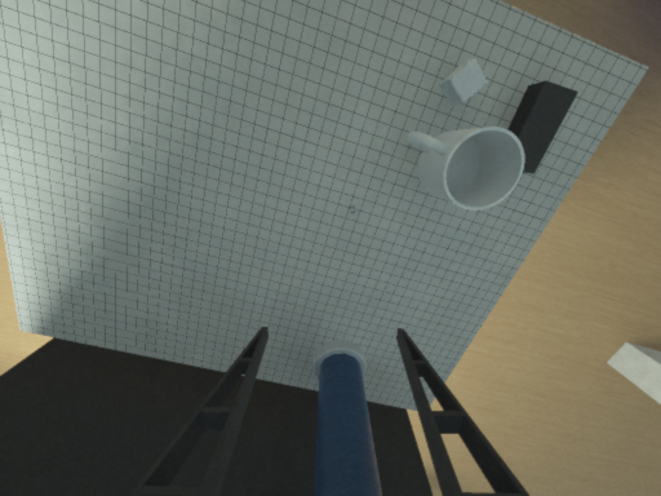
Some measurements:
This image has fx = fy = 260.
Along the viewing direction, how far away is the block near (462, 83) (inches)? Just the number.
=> 10.5
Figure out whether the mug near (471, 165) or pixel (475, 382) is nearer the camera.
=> mug near (471, 165)
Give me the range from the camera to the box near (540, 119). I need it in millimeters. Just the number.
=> 285
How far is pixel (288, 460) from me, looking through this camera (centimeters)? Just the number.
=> 42.5
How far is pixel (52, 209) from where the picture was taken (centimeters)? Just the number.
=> 33.8
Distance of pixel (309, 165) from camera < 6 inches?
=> No
